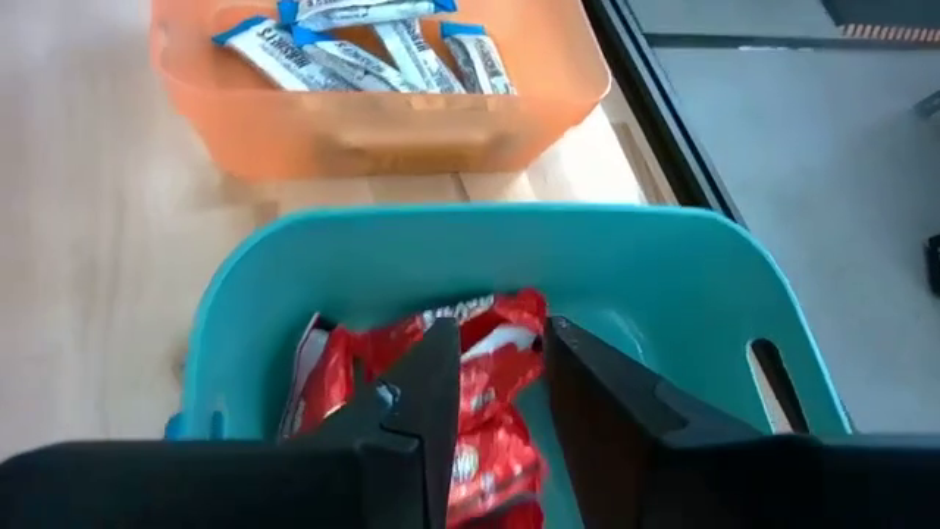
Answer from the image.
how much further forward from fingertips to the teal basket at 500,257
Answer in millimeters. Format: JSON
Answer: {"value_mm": 78}
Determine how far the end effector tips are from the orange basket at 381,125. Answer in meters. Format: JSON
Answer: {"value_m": 0.126}
